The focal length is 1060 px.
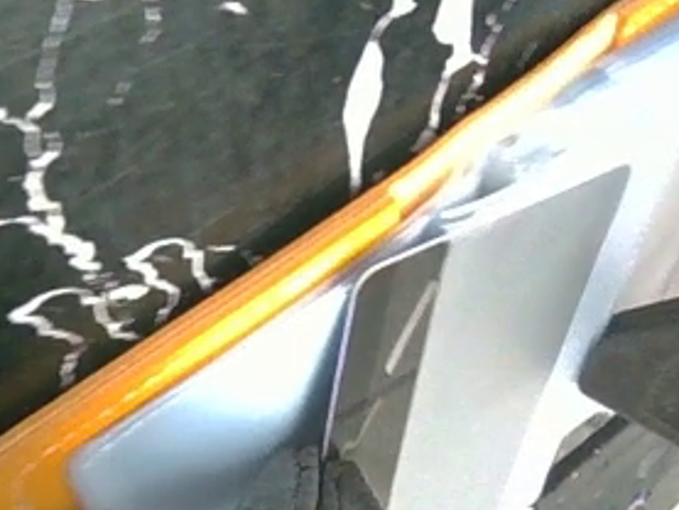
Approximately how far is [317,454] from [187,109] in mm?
56

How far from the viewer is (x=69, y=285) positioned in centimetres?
10.2

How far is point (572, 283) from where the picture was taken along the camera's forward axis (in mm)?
167

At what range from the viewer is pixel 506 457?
191 mm

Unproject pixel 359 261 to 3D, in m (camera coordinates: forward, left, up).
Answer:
(0.128, -0.002, -0.001)

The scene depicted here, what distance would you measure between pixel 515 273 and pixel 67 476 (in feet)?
0.23

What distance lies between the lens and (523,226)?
0.15 m

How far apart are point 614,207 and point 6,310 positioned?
9.7 centimetres

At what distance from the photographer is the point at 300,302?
0.12 metres

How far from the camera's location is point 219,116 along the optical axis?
104 mm

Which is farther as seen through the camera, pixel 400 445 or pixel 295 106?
pixel 400 445

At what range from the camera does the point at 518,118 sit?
0.14 metres

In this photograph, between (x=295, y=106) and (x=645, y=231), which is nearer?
(x=295, y=106)

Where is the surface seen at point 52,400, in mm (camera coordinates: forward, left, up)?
(110, 30, -15)

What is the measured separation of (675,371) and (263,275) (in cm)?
9.2

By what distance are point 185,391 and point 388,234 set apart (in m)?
0.03

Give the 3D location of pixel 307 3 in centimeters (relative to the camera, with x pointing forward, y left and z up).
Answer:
(10.4, 0.3, 2.4)

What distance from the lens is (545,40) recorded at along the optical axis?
5.54 inches

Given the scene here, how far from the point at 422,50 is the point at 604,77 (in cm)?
3.5

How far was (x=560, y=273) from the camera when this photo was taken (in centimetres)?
16.3
